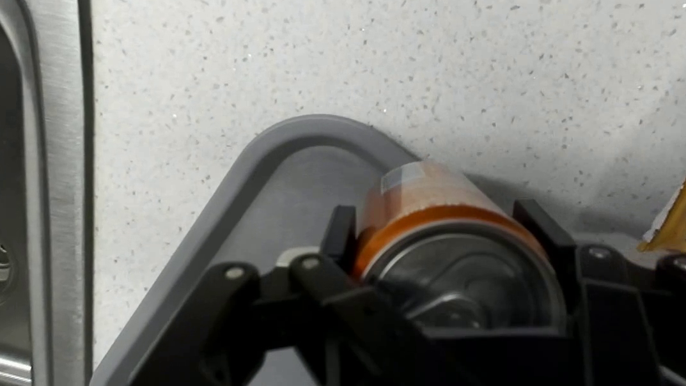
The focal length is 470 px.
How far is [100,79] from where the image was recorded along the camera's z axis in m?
0.27

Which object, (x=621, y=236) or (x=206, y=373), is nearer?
(x=206, y=373)

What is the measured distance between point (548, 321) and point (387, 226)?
5.0 cm

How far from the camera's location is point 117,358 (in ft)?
1.00

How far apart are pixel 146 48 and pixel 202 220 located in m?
0.10

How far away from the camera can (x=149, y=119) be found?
0.882ft

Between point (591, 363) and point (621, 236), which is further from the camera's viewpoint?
point (621, 236)

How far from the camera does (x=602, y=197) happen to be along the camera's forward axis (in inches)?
9.78

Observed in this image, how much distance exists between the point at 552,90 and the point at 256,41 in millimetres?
156

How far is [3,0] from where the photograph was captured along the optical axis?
253 mm

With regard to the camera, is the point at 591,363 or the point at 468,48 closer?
the point at 591,363

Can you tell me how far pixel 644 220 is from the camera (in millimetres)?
249

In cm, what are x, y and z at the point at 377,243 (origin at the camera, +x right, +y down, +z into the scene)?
(1.0, 1.4, 13.1)

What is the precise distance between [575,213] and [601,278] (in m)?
0.15

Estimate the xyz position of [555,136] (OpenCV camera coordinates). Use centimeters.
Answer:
(11.0, -2.9, 24.2)

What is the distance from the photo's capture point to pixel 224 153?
26.9cm

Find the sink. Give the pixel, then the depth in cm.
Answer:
(59, 144), 27.8 cm

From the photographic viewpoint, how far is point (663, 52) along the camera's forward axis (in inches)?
8.83
